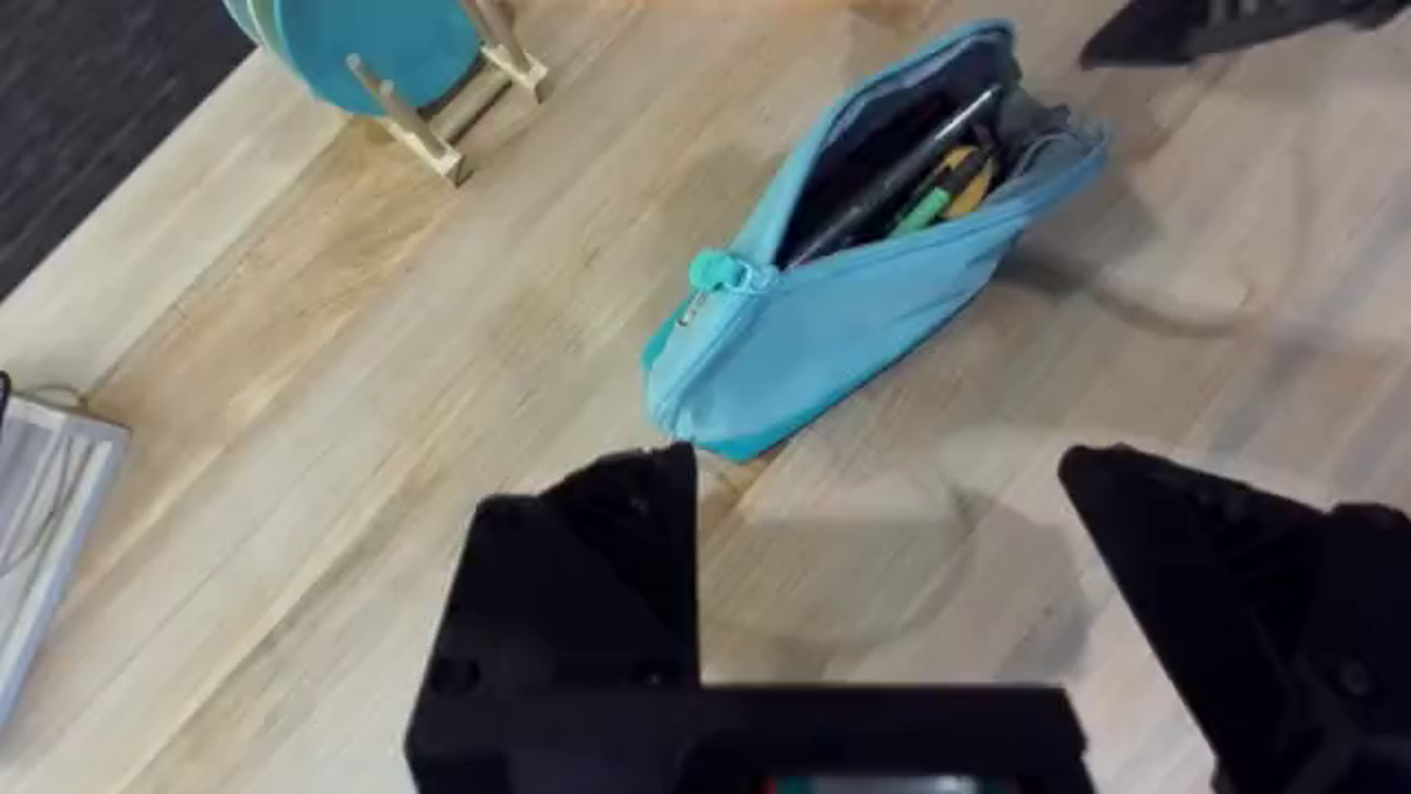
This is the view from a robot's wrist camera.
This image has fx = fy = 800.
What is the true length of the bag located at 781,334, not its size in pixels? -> 8.9 in.
